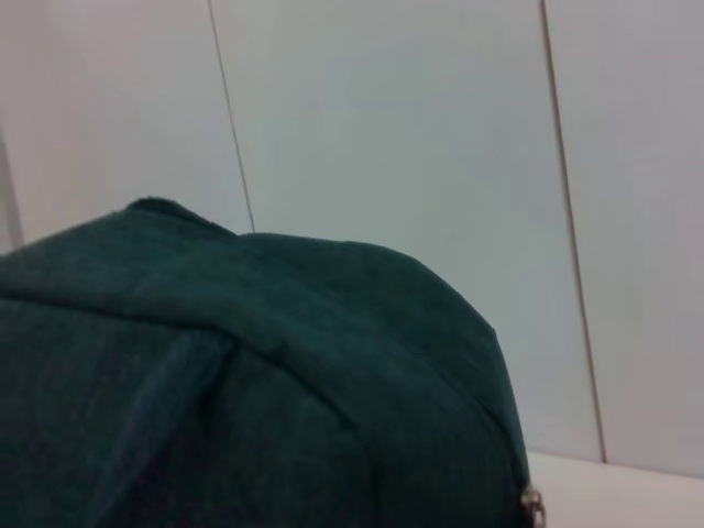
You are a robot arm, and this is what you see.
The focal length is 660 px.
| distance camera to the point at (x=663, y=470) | 50.6 centimeters |
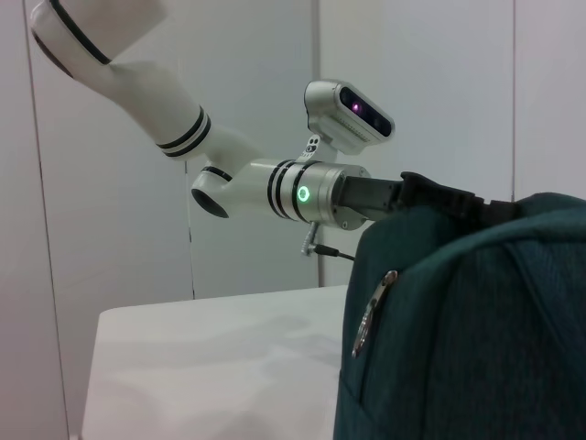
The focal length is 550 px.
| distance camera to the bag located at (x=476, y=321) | 28.2 centimeters |
